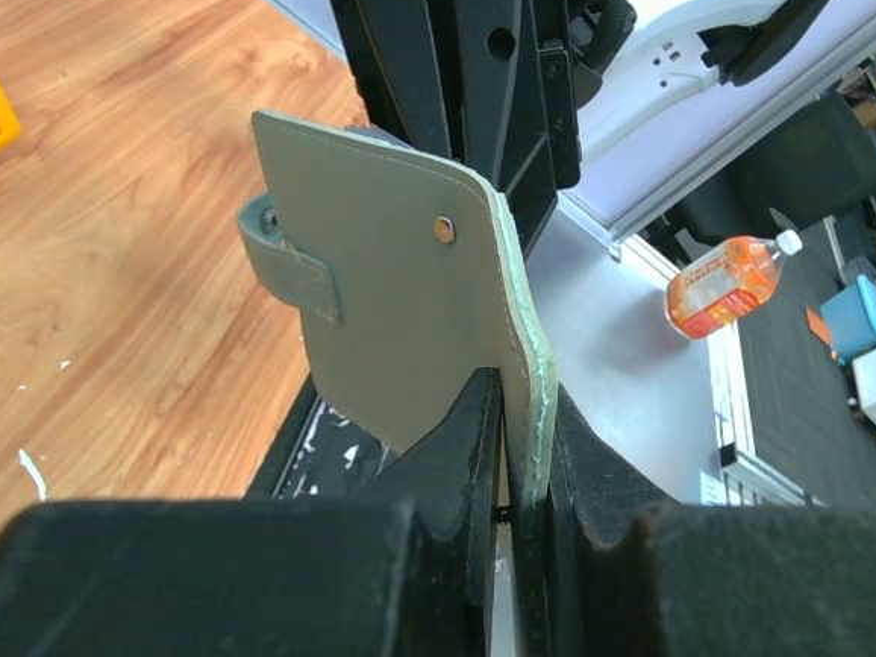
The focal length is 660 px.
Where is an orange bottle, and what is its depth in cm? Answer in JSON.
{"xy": [728, 281], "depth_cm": 87.8}
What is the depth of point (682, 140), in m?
0.857
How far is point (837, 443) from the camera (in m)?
3.189
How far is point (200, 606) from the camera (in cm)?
3.1
